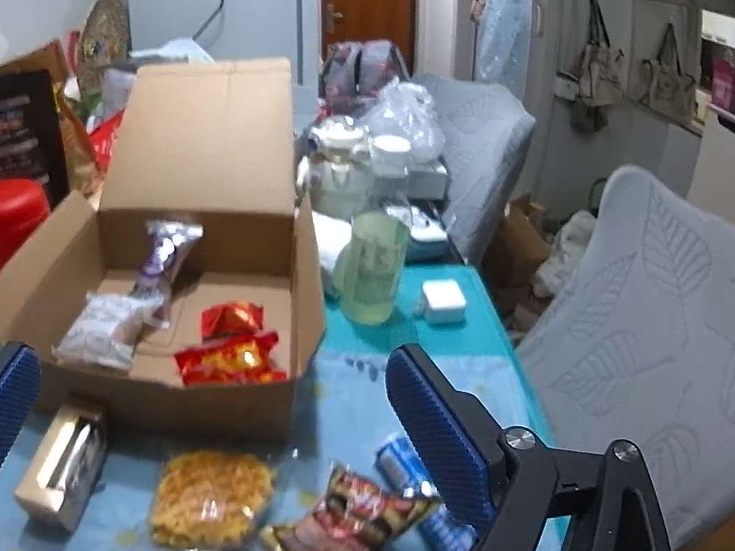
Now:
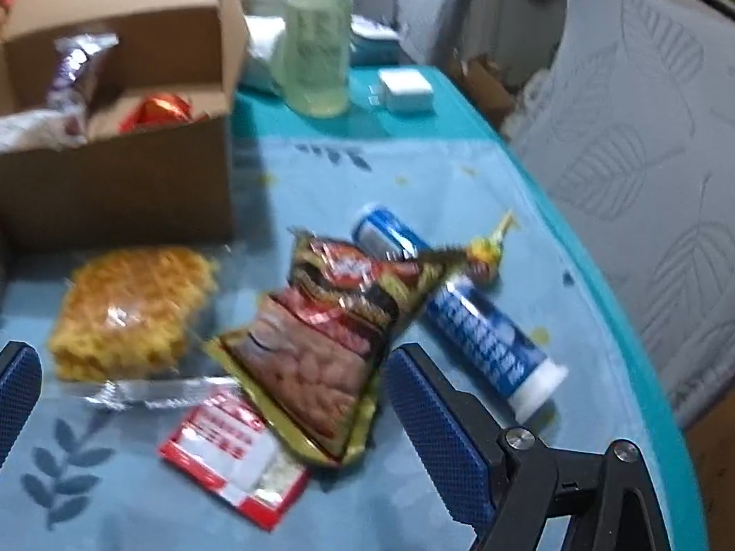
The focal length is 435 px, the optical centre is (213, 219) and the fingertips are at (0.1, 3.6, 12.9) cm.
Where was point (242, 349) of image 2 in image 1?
[287, 540]
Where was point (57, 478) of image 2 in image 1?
out of view
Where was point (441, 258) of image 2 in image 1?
[428, 498]
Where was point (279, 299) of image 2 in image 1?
[317, 516]
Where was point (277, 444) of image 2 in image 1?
out of view
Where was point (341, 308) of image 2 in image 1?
[355, 529]
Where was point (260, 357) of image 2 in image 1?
[299, 548]
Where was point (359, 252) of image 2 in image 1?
[375, 485]
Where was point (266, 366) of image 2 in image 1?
out of view
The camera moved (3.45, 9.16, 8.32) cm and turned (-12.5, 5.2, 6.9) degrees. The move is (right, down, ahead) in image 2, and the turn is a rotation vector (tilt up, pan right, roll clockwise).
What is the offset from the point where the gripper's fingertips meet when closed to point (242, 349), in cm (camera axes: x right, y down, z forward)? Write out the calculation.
In image 1: (287, 540)
Lens distortion: too large to triangulate
Depth by eye ~ 17.6 cm
Right of the camera = (x - centre x) * depth / focal length = (242 - 213) * 17.6 / 435 = 1.2 cm
Down from the camera = (y - centre y) * depth / focal length = (349 - 219) * 17.6 / 435 = 5.3 cm
From the fingertips = (right, down, depth) - fingertips = (1.2, 5.3, 17.6) - (0.1, 3.6, 12.9) = (1.1, 1.7, 4.7) cm
Between the fingers? no
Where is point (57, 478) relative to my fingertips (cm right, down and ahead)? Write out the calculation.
In image 1: out of view, so can't triangulate
Depth by eye ~ 16.1 cm
Right of the camera ~ -7.0 cm
Down from the camera ~ 11.6 cm
From the fingertips = (right, down, depth) - fingertips = (-7.0, 11.6, 16.1) - (0.1, 3.6, 12.9) = (-7.1, 8.0, 3.2) cm
Between the fingers? no
